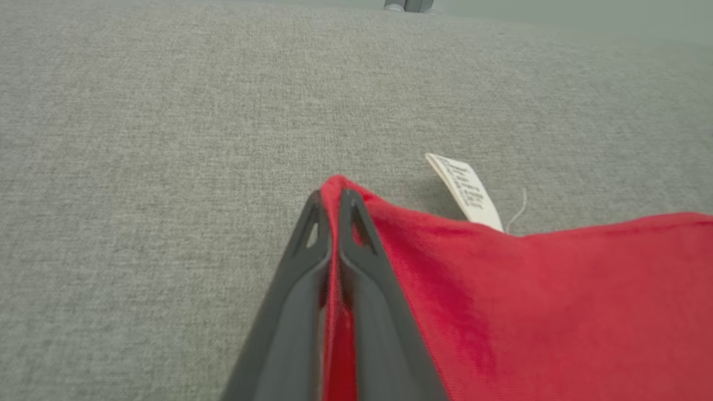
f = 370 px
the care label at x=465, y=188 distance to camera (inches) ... 5.4
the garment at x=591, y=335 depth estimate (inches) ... 4.6
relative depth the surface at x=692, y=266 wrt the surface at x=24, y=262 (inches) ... 1.5
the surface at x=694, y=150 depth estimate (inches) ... 7.5
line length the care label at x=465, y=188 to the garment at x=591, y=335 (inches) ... 2.3
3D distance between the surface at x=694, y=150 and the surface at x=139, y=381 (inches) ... 10.1
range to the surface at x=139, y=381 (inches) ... 3.5
